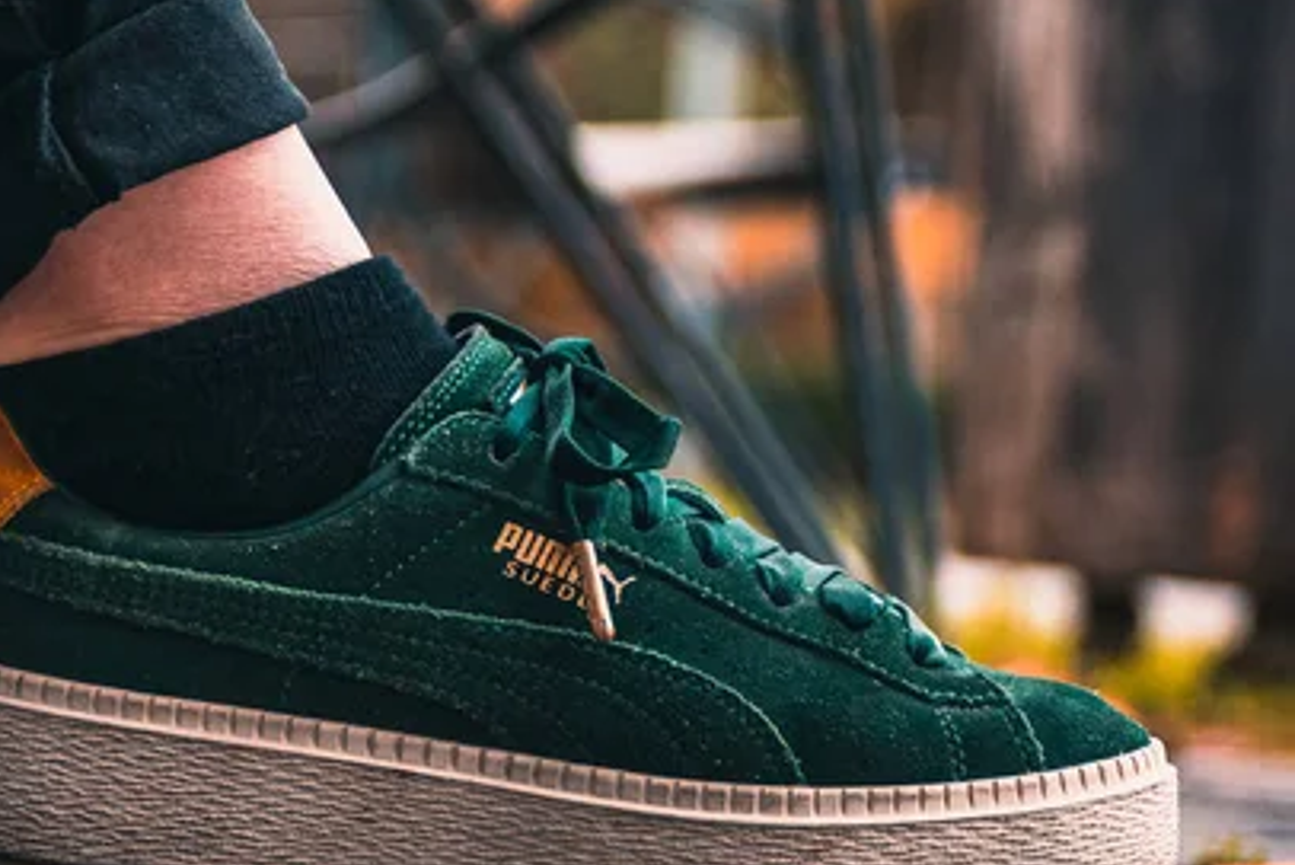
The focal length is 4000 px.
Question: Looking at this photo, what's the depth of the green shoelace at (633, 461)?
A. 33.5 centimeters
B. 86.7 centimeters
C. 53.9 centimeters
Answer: B.

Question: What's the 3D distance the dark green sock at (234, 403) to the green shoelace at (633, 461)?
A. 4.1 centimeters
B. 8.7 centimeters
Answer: B.

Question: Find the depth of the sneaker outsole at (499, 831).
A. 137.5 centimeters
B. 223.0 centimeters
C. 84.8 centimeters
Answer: C.

